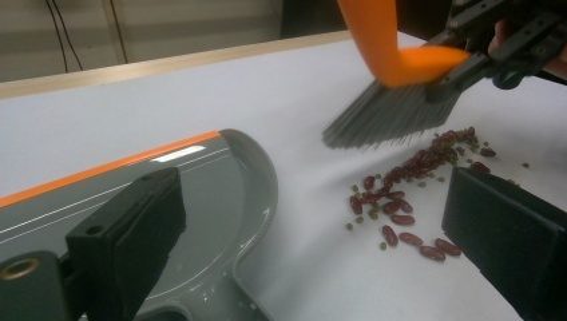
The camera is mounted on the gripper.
- Find the distance between the spot at (43,74) and the camera. (in centimetres)
- The estimated depth of the spot at (43,74) from the camera is 110.8 cm.
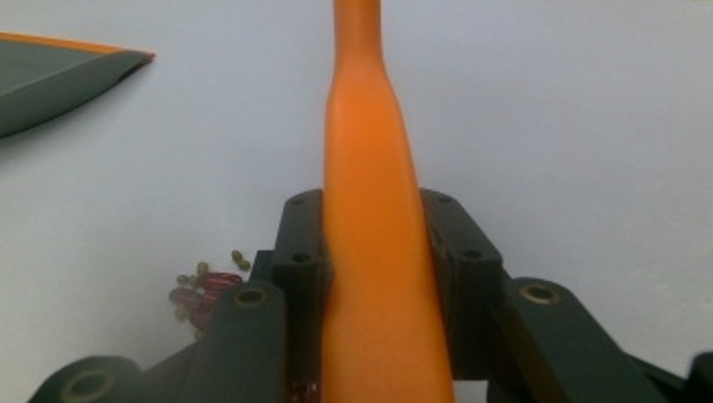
- Find the distance between the spot at (88,35) and the camera. (in centimetres)
- The estimated depth of the spot at (88,35) from the camera is 32.3 cm.
